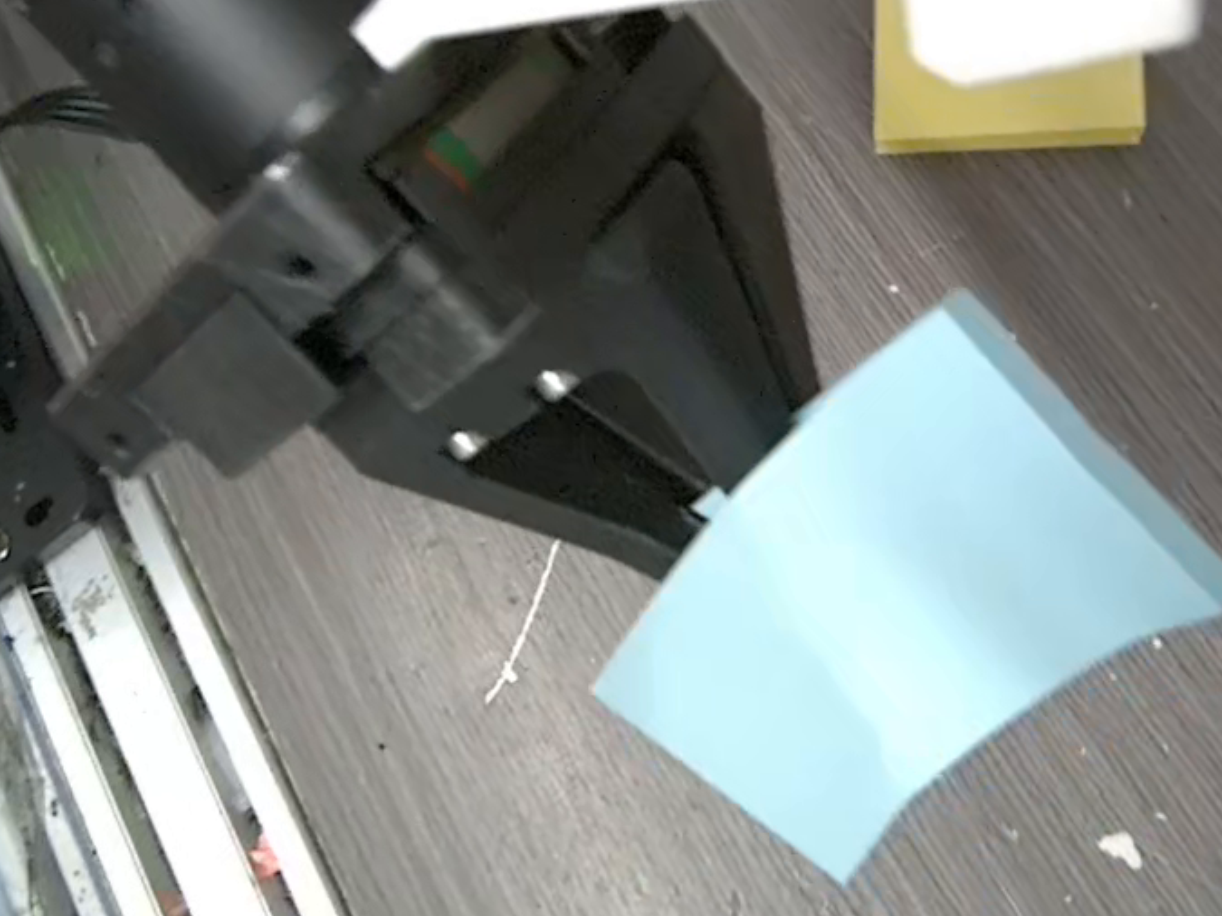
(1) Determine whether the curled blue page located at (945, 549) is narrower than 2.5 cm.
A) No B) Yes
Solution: A
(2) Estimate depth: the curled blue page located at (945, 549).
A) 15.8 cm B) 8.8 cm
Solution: A
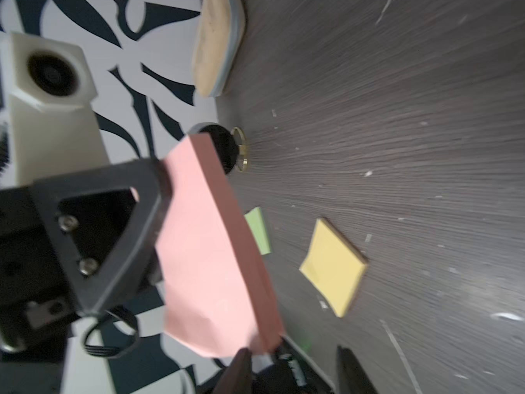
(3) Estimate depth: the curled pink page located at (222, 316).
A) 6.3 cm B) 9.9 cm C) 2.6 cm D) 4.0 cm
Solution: B
